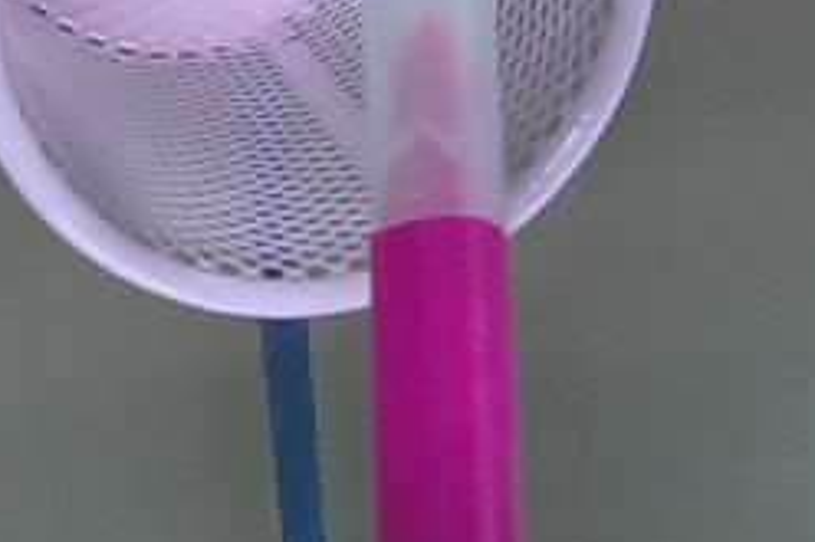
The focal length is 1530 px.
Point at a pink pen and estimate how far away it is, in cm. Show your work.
Location: (442, 254)
Edges: (374, 429), (516, 425)
Span in the image = √((516 - 374)² + (429 - 425)²) = 142 px
True span ≈ 1.4 cm
Depth = focal length × true span / span in the image = 1530 × 1.4 / 142 = 15.1 cm
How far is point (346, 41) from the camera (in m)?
0.270
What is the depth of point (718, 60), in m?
0.328
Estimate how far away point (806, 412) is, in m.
0.374
